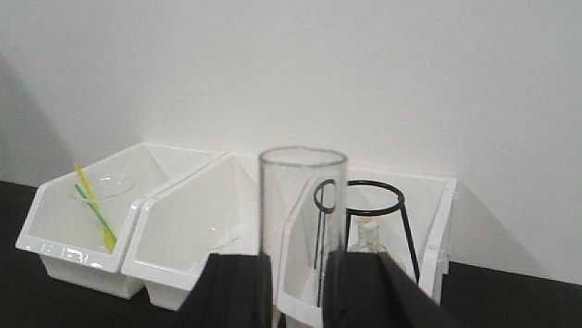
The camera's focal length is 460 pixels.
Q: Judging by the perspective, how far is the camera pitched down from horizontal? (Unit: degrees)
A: ~20 degrees
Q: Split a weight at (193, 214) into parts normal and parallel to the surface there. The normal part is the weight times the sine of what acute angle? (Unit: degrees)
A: ~8 degrees
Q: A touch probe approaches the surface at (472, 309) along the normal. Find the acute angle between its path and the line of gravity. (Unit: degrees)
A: ~0 degrees
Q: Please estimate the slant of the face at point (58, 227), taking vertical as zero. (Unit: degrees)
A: ~13 degrees
